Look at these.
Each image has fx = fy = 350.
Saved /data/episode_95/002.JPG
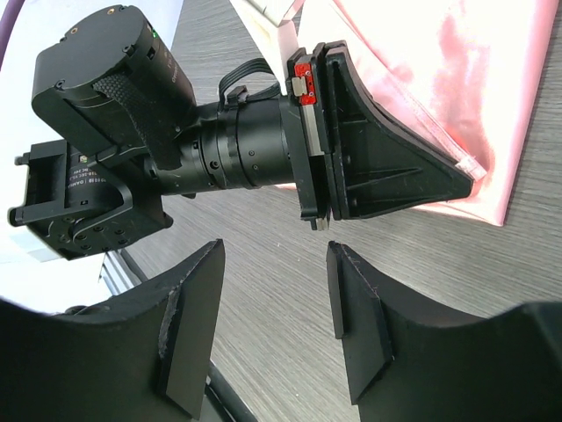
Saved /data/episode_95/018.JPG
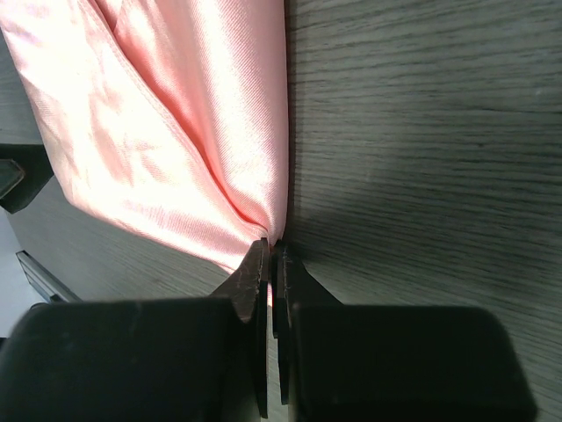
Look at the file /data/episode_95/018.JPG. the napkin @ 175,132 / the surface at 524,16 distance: 14 centimetres.
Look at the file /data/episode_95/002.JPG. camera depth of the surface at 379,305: 8 centimetres.
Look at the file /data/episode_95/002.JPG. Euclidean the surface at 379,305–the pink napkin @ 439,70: 24 centimetres.
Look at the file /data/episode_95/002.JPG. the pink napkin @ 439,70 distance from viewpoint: 26 centimetres.
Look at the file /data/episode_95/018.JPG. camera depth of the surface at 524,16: 7 centimetres.
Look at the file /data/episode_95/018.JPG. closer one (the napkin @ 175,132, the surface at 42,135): The napkin @ 175,132.
